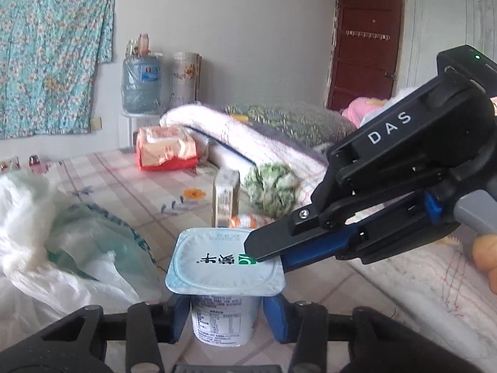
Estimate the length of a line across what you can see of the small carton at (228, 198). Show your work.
Physical size ≈ 2.8 cm
Opposite edges: (212, 197), (238, 199)
Size in the image = √((238 − 212)² + (199 − 197)²) = 26 px
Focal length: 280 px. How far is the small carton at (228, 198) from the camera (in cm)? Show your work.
Distance = focal length × physical size / size in the image = 280 × 2.8 / 26 = 30.2 cm
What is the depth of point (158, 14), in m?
1.431
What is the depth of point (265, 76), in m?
2.149
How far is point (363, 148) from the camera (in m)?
0.090
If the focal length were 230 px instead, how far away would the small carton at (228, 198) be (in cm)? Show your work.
Distance = focal length × physical size / size in the image = 230 × 2.8 / 26 = 24.8 cm
